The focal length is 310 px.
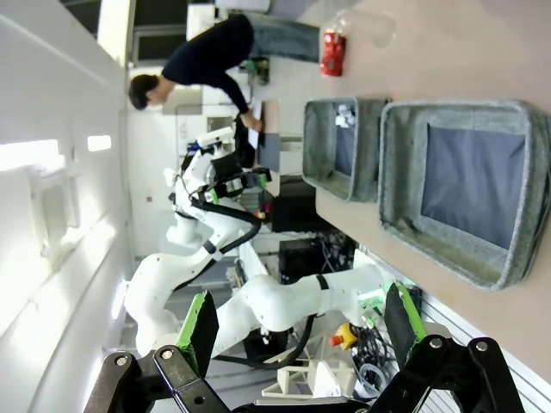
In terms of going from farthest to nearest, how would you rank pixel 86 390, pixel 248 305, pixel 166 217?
pixel 166 217 > pixel 86 390 > pixel 248 305

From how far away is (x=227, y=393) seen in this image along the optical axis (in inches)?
135.08

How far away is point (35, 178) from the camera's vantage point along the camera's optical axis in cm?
202.7

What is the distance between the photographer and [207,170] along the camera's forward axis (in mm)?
704

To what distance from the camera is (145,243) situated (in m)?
5.698

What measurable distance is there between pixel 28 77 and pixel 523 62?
2793 millimetres

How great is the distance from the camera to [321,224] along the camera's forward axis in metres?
2.044

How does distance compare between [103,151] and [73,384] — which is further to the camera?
[103,151]

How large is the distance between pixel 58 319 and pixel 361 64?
286.8 centimetres

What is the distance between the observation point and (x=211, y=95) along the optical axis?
18.331ft

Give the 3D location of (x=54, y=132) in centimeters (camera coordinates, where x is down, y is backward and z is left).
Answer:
(-74.1, -236.6, 200.4)

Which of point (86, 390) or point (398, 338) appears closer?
point (398, 338)

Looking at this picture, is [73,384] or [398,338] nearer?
[398,338]

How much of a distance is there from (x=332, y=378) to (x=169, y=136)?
5.364 meters

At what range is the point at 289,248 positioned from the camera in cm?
283.6

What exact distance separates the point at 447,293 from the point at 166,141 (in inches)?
225.19

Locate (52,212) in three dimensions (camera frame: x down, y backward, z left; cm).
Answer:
(-0.5, -231.0, 193.1)

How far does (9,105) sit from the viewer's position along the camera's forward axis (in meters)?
1.549

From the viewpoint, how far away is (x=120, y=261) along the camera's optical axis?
461.3cm

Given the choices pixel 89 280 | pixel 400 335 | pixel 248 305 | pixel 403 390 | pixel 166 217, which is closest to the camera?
pixel 403 390

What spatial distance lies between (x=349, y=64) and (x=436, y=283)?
1.840ft

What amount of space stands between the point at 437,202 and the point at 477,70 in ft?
0.749

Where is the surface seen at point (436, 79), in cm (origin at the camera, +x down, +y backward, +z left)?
(-22.7, -45.6, -27.7)
